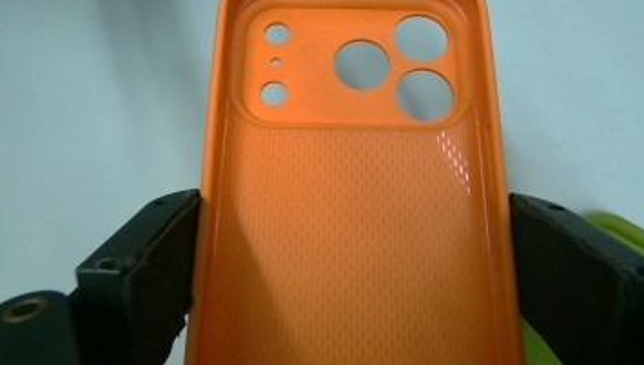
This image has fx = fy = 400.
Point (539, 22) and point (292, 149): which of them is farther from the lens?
My answer is point (539, 22).
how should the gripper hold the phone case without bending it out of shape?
grip it gently by its two side edges and don't squeeze too hard.
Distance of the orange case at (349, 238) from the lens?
The orange case at (349, 238) sits about 9.0 cm away.
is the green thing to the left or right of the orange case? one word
right
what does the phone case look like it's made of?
molded plastic or rubbery silicone
